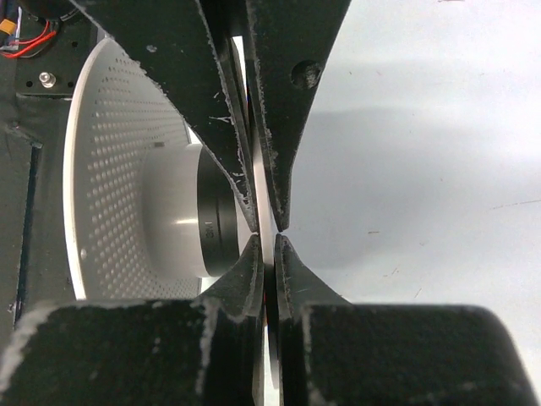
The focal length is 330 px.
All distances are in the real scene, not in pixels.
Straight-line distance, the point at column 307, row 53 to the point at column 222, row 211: 109 mm.
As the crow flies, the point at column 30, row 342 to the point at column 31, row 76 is 378 mm.
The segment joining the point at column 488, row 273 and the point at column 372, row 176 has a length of 136 mm.
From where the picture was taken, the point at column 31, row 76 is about 315 mm away.
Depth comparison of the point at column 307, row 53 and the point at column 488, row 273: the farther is the point at column 488, row 273.
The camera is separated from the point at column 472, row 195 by 303 mm.
